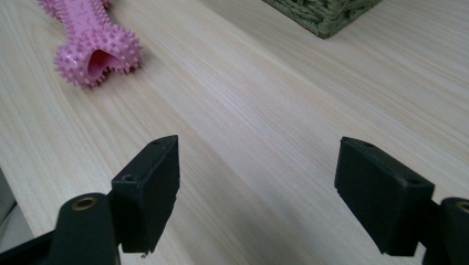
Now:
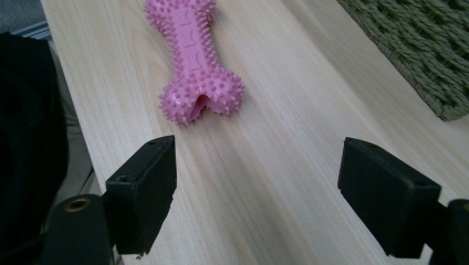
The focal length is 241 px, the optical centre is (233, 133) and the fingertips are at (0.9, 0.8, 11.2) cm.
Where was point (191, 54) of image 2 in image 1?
[82, 19]
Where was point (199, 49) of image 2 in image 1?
[90, 15]
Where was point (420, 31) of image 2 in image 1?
out of view
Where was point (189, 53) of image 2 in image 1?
[81, 19]
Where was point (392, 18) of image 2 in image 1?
out of view
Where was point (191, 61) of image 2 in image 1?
[83, 24]
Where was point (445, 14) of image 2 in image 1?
out of view
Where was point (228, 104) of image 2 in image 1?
[123, 53]
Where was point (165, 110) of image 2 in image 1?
[61, 70]
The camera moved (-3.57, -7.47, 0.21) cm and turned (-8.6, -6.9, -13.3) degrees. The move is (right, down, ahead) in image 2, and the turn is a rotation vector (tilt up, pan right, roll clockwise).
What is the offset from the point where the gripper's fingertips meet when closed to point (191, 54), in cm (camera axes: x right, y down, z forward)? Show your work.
Same point in image 1: (82, 19)
Lens distortion: small
Corrected for the turn = (82, 19) rotated by (8.6, 6.9, 13.3) degrees = (142, -51)
Shift in y = -51 − 54 = -105 px
Pixels from centre = -51 − 133 = -184 px
Depth = (focal length × move down − pixels from centre × move ahead) ÷ shift = (241 × (-7.47) − (-184) × 0.21) ÷ (-105) = (-1800.27 − (-38.64)) ÷ (-105) = -1761.63 ÷ (-105) = 16.8 cm
Right of the camera = (x − centre x) × depth ÷ focal length = (191 − 233) × 16.8 ÷ 241 = -2.9 cm
Down from the camera = (y − centre y) × depth ÷ focal length = (54 − 133) × 16.8 ÷ 241 = -5.5 cm
From the fingertips = (right, down, depth) − fingertips = (-2.9, -5.5, 16.8) − (0.9, 0.8, 11.2) = (-3.8, -6.3, 5.6) cm
Between the fingers? no
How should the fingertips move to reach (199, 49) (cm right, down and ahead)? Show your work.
Same point in image 1: (90, 15)
Lens distortion: small
Corrected for the turn = (90, 15) rotated by (8.6, 6.9, 13.3) degrees = (150, -54)
Shift in y = -54 − 49 = -103 px
Pixels from centre = -54 − 133 = -187 px
Depth = (focal length × move down − pixels from centre × move ahead) ÷ shift = (241 × (-7.47) − (-187) × 0.21) ÷ (-103) = (-1800.27 − (-39.27)) ÷ (-103) = -1761 ÷ (-103) = 17.1 cm
Right of the camera = (x − centre x) × depth ÷ focal length = (199 − 233) × 17.1 ÷ 241 = -2.4 cm
Down from the camera = (y − centre y) × depth ÷ focal length = (49 − 133) × 17.1 ÷ 241 = -6.0 cm
From the fingertips = (right, down, depth) − fingertips = (-2.4, -6.0, 17.1) − (0.9, 0.8, 11.2) = (-3.3, -6.8, 5.9) cm
Between the fingers? no
